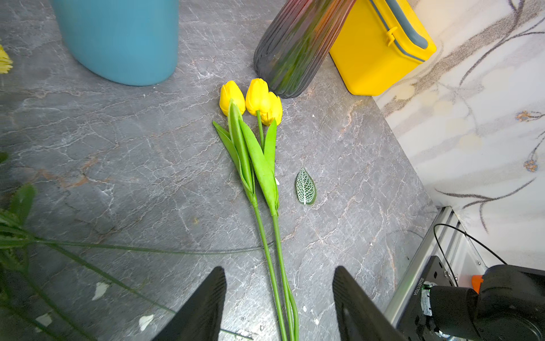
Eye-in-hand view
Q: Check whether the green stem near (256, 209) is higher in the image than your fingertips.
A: Yes
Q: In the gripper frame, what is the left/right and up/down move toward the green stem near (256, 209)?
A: Left 2.4 cm, down 5.1 cm
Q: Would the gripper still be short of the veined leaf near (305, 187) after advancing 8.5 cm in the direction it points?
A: Yes
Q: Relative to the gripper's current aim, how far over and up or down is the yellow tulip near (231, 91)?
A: Left 5.6 cm, up 6.1 cm
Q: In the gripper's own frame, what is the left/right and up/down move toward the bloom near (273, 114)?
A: Left 0.5 cm, up 3.1 cm
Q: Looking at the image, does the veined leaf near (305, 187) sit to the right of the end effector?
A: Yes
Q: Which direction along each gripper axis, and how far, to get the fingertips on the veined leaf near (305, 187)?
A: Right 4.3 cm, down 6.4 cm, forward 17.9 cm
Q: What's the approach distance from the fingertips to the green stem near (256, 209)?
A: About 11.5 cm
